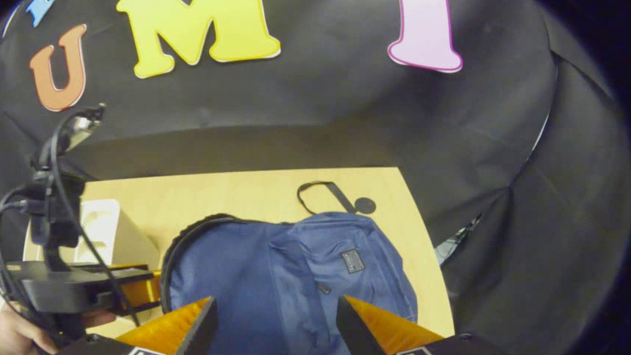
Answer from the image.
| the spot at (x=356, y=96) depth value | 21.7 inches |
| the spot at (x=379, y=239) camera range | 18.8 inches |
| the spot at (x=134, y=78) depth estimate | 17.5 inches |
